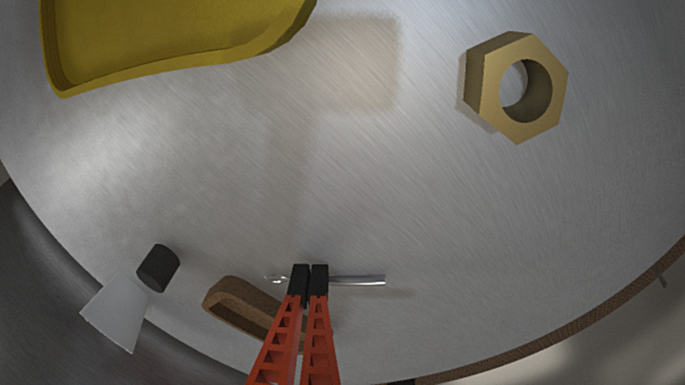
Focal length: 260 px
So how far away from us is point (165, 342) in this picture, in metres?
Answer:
Point (165, 342) is at a depth of 0.387m.
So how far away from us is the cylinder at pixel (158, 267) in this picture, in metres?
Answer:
The cylinder at pixel (158, 267) is at a depth of 0.147m.
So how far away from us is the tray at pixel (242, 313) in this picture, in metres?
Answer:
The tray at pixel (242, 313) is at a depth of 0.198m.
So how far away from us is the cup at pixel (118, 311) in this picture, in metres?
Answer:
The cup at pixel (118, 311) is at a depth of 0.193m.
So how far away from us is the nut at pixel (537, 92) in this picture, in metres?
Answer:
The nut at pixel (537, 92) is at a depth of 0.066m.
